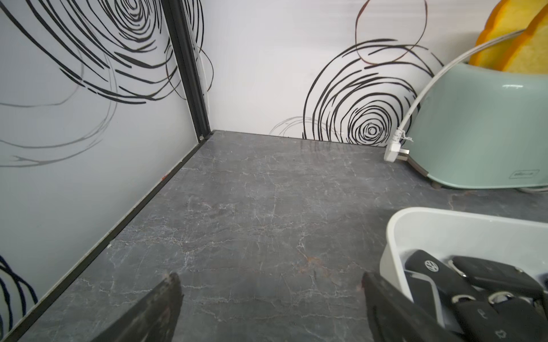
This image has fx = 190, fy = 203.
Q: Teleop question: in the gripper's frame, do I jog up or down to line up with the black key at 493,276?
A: Down.
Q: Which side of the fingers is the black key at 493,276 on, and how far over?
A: Right by 223 mm.
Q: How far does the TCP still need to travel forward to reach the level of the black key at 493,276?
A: ~65 mm.
